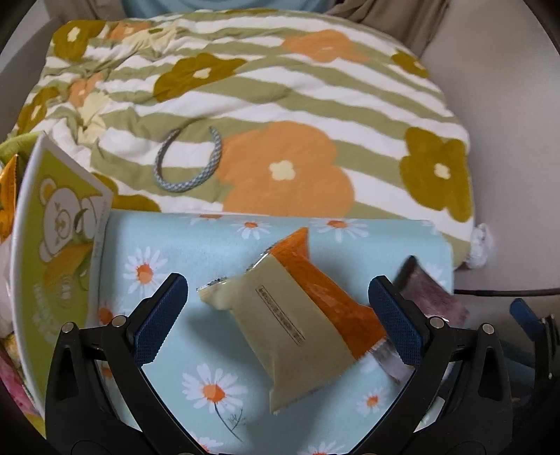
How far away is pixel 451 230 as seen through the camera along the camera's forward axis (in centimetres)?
39.6

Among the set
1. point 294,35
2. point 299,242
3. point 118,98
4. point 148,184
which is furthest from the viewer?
point 294,35

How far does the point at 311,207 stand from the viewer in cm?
38.7

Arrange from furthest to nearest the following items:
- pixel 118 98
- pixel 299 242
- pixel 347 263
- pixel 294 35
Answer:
pixel 294 35 > pixel 118 98 > pixel 347 263 > pixel 299 242

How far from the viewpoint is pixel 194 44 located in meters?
0.527

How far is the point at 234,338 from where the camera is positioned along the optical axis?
15.9 centimetres

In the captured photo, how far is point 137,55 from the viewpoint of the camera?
0.493m

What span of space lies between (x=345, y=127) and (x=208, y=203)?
1.133 ft

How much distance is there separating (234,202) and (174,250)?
20.5 centimetres

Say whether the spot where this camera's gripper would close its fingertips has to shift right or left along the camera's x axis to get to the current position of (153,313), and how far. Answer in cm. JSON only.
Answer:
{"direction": "left", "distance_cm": 5.0}

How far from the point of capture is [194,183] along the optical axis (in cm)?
37.6

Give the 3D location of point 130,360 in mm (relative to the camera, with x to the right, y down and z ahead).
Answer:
(-45, 45, 42)

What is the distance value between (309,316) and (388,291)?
0.048 metres

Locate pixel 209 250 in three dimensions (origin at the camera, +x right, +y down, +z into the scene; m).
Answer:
(-0.061, 0.031, 0.180)

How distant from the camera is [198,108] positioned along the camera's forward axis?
416 mm

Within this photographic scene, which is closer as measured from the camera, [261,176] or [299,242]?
[299,242]

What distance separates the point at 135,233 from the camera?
178 millimetres

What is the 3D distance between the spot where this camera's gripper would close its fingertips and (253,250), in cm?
5.7

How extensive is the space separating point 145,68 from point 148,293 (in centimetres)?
71.4

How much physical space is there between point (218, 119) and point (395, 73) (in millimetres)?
600

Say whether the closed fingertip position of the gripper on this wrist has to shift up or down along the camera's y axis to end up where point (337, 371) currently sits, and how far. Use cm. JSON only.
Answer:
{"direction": "down", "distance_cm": 6.0}

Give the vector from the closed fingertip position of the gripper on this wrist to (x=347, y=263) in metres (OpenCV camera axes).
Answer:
(0.061, 0.010, 0.054)

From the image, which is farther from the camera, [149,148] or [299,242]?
[149,148]

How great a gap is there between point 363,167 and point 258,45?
511 mm

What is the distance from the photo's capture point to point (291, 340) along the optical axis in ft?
0.343

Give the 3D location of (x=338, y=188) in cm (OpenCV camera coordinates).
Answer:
(11.5, -5.0, 40.6)
